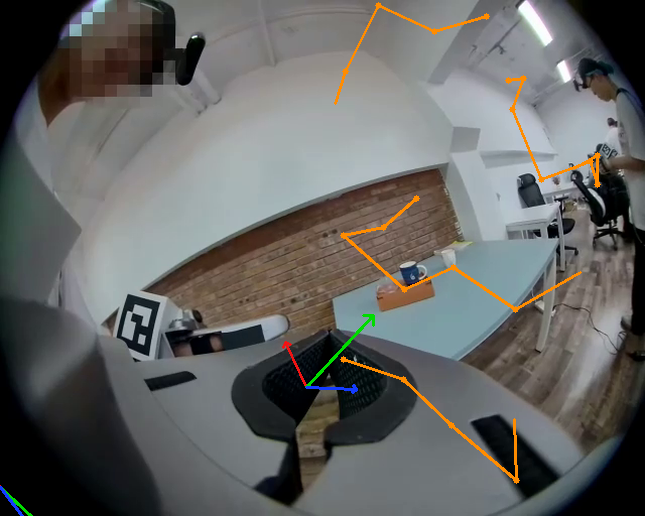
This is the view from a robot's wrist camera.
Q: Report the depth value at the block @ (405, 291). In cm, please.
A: It's about 59.0 cm away.
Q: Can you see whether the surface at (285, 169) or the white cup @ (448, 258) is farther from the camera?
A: The surface at (285, 169).
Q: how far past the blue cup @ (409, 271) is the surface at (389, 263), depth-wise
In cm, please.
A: Approximately 48.3 cm.
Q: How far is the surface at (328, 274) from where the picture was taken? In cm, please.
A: I'd say 105.8 cm.
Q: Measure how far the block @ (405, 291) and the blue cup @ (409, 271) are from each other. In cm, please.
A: It comes to 8.6 cm.
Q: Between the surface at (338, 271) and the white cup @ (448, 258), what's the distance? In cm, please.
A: I'd say 69.5 cm.
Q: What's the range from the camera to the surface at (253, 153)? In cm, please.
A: Roughly 86.6 cm from the viewpoint.
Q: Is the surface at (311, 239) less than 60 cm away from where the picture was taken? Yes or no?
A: No
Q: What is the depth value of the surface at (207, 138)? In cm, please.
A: About 83.4 cm from the camera.
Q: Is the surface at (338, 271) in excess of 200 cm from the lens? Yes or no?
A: No
